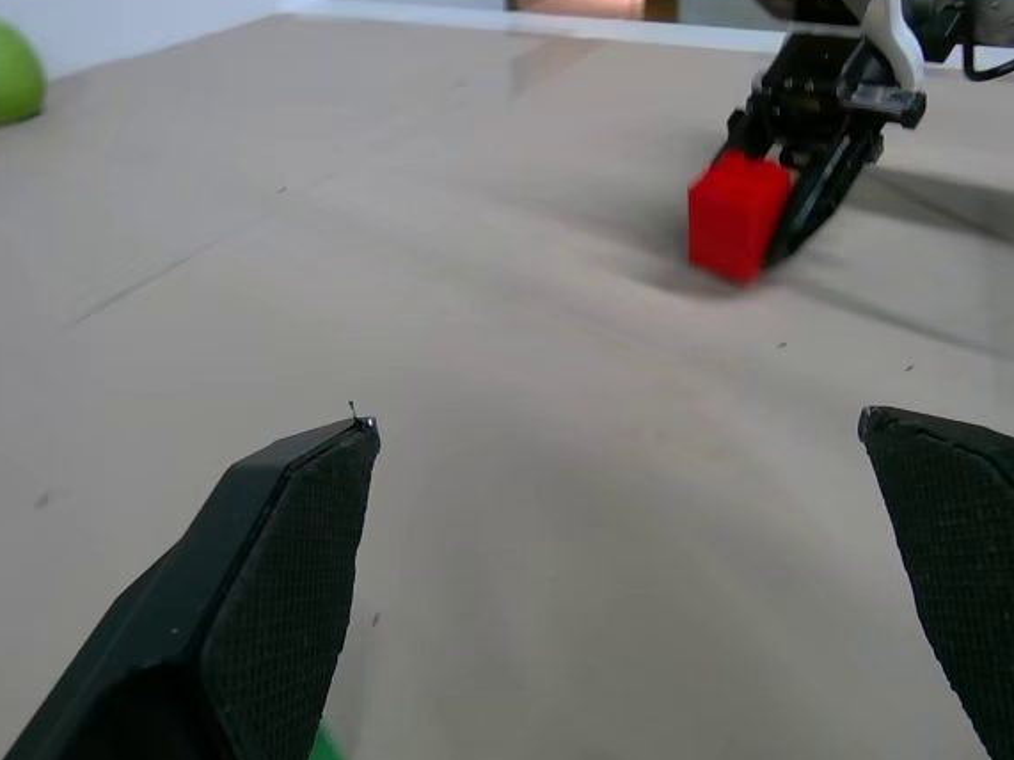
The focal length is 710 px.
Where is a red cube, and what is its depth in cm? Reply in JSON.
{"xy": [736, 212], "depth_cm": 28.7}
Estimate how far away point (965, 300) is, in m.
0.301
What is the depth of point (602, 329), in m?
0.291
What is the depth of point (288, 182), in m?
0.423
